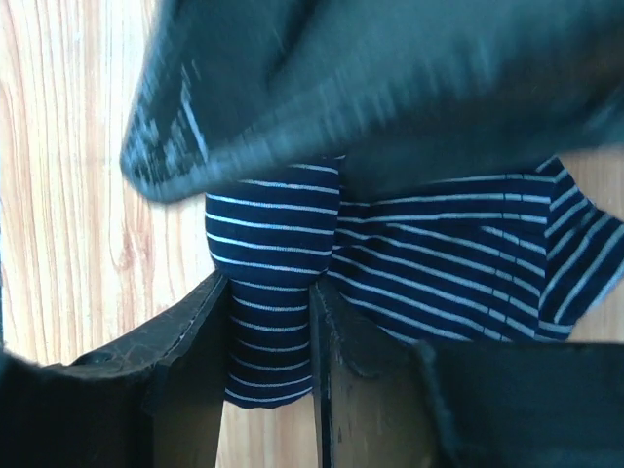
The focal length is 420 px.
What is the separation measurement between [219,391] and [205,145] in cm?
9.3

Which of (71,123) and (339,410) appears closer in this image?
(339,410)

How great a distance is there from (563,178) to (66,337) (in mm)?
201

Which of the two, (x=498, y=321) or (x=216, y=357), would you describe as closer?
(x=216, y=357)

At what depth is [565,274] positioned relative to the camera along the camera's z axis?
0.15 metres

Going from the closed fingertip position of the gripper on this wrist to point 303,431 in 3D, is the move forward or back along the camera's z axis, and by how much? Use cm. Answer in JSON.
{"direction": "forward", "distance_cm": 2.0}

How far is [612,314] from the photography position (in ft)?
0.53

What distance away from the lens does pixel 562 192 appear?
0.479ft

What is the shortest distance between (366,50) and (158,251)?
14.3 centimetres

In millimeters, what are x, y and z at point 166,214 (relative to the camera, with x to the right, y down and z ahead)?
(-60, -8, 168)

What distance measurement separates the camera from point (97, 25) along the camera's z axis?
16.5 cm

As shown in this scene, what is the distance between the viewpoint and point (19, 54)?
0.549ft

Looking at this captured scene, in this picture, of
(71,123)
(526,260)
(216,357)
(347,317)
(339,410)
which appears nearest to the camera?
(339,410)

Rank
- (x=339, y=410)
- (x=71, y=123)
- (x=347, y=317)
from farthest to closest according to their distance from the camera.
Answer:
(x=71, y=123), (x=347, y=317), (x=339, y=410)

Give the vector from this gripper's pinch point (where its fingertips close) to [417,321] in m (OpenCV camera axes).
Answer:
(0.052, 0.014, 0.003)

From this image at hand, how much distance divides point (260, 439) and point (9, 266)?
0.13 m

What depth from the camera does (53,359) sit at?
17.3 cm

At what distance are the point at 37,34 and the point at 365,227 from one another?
15.7 cm

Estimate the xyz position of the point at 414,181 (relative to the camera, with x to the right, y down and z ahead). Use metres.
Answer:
(0.033, -0.017, 0.137)

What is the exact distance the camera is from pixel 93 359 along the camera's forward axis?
0.244 feet

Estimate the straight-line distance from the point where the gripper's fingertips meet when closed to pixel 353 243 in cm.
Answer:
3.3

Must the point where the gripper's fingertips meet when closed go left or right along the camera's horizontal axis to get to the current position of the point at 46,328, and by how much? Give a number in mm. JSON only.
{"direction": "left", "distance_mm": 99}

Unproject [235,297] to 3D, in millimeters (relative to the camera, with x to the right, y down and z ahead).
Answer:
(-24, 20, 132)

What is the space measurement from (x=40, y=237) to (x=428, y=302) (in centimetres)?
16.0

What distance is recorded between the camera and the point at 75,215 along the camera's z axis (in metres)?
0.17

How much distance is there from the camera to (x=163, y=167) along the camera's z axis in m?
0.07

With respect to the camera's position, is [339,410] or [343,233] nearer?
[339,410]
